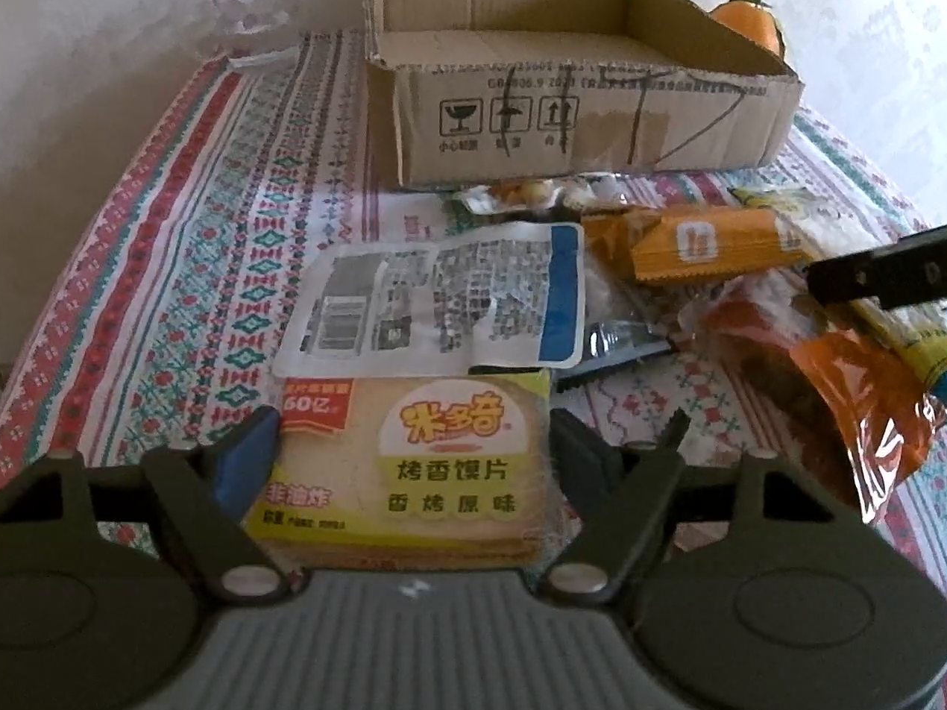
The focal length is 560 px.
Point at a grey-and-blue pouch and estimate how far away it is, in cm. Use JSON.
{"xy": [444, 307], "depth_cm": 20.3}
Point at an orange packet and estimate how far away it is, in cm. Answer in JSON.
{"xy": [705, 251], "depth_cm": 18.0}
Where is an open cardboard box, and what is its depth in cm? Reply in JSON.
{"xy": [570, 136], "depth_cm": 26.6}
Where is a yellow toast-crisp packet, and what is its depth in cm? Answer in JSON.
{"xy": [421, 471], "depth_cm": 13.4}
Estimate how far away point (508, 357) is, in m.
0.18
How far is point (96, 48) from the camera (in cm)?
45.0
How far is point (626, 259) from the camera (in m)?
0.22
